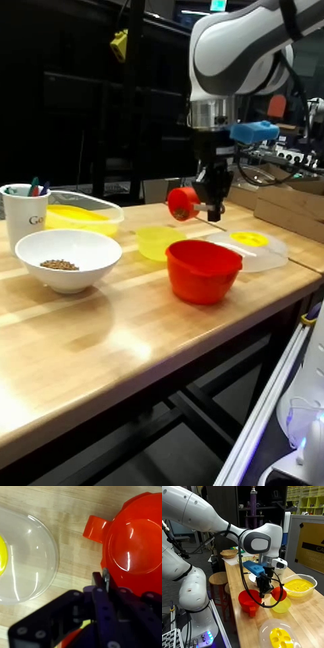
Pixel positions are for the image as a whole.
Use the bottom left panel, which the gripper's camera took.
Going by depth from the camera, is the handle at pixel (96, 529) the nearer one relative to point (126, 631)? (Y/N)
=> N
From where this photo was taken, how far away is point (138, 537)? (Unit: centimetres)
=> ~28.0 cm
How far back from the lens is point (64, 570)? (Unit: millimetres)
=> ~294 mm
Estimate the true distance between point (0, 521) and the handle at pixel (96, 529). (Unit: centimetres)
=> ~17.0 cm
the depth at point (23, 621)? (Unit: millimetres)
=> ~90 mm
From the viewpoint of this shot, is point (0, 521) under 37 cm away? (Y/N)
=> Y
